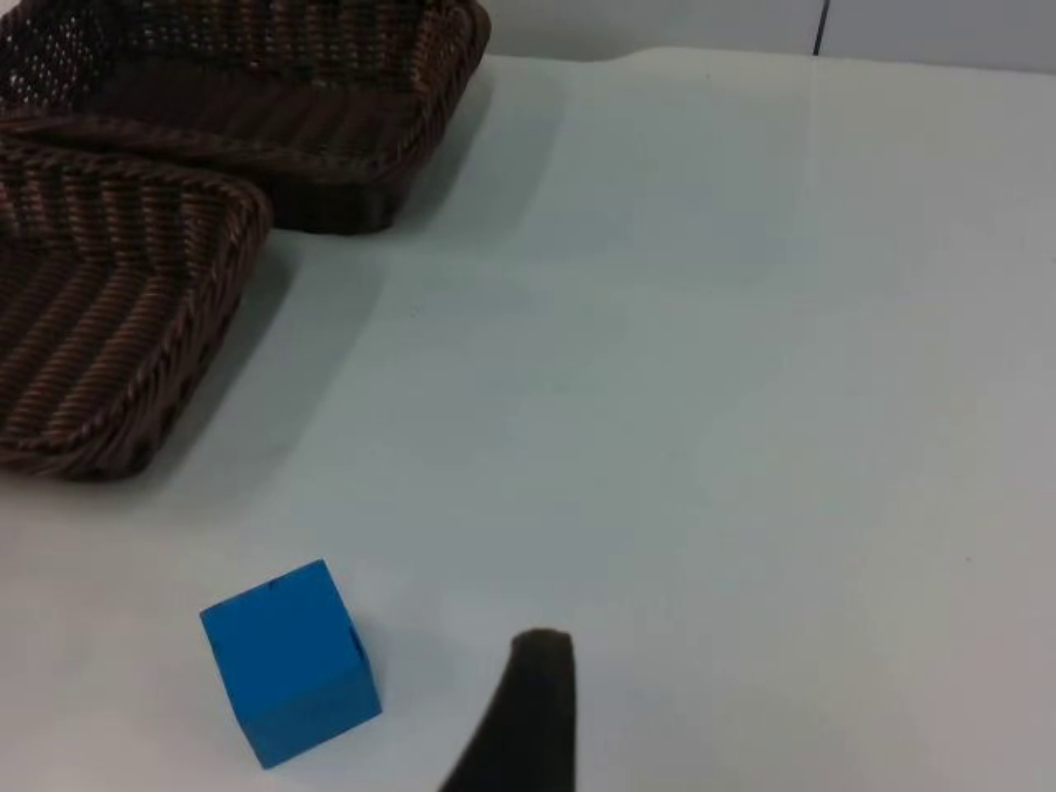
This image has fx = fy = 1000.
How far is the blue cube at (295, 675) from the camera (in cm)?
38.9
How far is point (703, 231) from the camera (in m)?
0.59
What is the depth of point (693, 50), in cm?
72.1
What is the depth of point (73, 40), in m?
0.66
